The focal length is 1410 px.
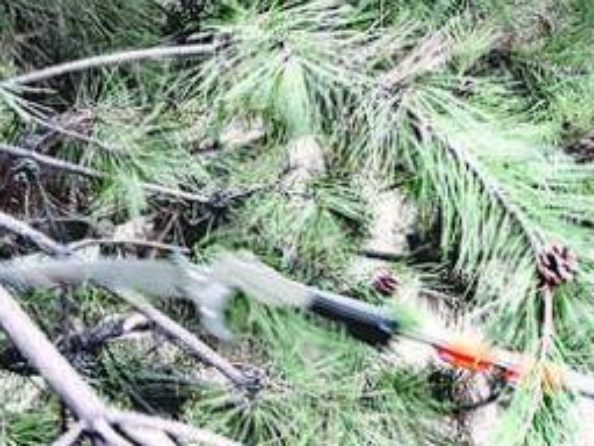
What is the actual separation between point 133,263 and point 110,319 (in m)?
0.51

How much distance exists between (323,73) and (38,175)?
948 mm

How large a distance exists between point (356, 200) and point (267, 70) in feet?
2.06

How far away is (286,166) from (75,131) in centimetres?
35

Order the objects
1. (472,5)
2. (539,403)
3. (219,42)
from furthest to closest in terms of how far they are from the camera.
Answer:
(472,5) > (219,42) > (539,403)

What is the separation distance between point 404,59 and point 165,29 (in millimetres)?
1058

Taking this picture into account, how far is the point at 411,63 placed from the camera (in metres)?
1.75

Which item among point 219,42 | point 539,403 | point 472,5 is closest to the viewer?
point 539,403

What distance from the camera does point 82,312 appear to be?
2.62 m

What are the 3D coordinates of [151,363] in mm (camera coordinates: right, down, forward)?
(-272, 266, 2718)

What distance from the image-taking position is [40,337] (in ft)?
5.56

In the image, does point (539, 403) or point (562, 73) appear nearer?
point (539, 403)

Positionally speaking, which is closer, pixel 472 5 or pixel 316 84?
pixel 316 84

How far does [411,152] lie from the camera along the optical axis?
5.53ft

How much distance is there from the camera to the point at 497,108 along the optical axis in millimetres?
2081

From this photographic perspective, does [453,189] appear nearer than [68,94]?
Yes

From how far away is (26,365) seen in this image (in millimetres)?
2252

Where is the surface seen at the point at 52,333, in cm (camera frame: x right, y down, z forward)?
(-42, 19, 249)

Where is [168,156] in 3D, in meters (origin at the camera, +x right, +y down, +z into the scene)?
(-0.21, -0.11, 2.32)

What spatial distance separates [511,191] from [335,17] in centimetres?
49

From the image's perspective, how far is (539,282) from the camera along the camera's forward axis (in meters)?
1.48

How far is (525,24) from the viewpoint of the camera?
2747 millimetres

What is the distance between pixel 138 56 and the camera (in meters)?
1.84
